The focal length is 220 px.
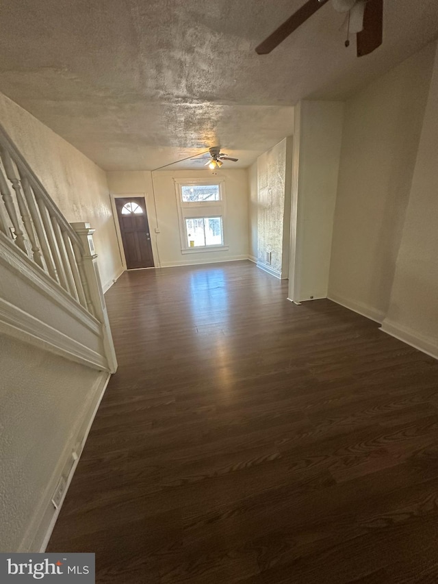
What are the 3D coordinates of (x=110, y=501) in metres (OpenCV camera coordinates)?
(-0.55, 1.05, 1.08)

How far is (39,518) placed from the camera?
3.06 feet

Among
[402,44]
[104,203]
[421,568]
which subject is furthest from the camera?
[104,203]

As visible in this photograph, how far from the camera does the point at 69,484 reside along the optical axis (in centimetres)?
116

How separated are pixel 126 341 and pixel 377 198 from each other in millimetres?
3467

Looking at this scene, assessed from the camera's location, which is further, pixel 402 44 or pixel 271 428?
pixel 402 44

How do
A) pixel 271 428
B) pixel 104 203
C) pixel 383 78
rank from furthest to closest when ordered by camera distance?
pixel 104 203 → pixel 383 78 → pixel 271 428

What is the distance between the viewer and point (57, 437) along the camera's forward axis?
1167 millimetres

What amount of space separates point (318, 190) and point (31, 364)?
3570 millimetres

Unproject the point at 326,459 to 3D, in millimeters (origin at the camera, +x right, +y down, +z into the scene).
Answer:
(610, 952, 1226)

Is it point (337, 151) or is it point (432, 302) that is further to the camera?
point (337, 151)

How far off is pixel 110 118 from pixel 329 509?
4444 mm

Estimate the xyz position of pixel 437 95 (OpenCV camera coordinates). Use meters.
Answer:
(1.80, -1.62, 1.77)

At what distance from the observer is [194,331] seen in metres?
2.76

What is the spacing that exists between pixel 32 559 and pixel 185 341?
1.80 meters

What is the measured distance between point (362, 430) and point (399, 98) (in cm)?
310

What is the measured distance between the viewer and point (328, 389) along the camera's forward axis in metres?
1.71

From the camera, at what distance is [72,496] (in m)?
1.11

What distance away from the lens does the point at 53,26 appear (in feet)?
5.14

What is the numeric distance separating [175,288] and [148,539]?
384 centimetres

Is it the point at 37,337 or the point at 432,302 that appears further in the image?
the point at 432,302

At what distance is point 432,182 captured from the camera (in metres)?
1.90

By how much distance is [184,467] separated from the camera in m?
1.22
